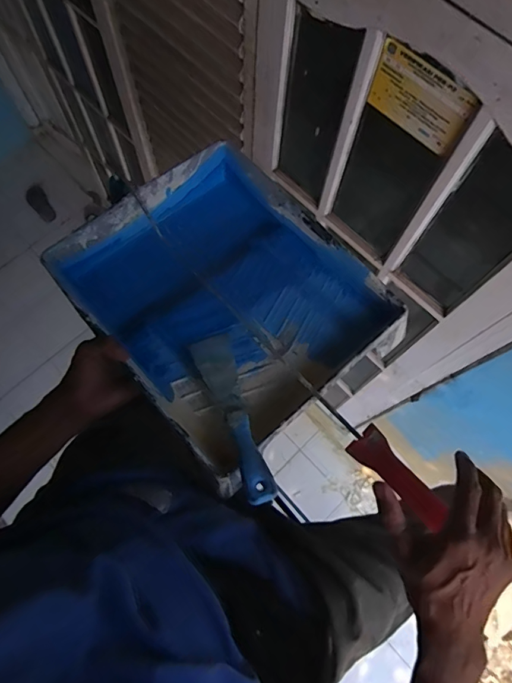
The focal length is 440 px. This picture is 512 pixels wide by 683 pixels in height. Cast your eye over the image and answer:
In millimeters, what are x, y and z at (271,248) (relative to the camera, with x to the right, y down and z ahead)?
(20, -124, 587)

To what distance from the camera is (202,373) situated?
507mm

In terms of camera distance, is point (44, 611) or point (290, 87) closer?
point (44, 611)

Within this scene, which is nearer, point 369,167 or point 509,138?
point 509,138

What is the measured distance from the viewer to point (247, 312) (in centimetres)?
54.5

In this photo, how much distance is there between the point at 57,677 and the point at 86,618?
1.62 inches

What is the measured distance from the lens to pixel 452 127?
602 millimetres

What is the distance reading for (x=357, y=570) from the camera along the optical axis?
1.665 feet

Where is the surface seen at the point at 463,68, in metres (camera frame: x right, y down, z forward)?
(0.251, -0.330, 0.532)

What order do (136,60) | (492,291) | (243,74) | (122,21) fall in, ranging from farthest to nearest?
1. (136,60)
2. (122,21)
3. (243,74)
4. (492,291)

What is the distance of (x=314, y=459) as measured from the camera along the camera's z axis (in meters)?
2.336

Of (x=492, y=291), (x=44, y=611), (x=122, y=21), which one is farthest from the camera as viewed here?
(x=122, y=21)

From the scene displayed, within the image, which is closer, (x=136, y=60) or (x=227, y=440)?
(x=227, y=440)

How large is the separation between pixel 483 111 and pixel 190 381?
0.488 meters

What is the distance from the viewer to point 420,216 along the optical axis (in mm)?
744

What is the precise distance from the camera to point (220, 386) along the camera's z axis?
0.494m

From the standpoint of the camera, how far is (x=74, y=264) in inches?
22.28

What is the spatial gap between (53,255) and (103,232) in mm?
70

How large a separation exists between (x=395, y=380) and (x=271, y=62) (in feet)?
2.825

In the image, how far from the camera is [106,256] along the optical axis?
1.933ft

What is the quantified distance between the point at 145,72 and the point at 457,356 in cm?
110.4

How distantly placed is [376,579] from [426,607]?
0.160 metres

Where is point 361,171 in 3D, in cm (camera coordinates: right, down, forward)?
(27.6, -44.4, 115.4)
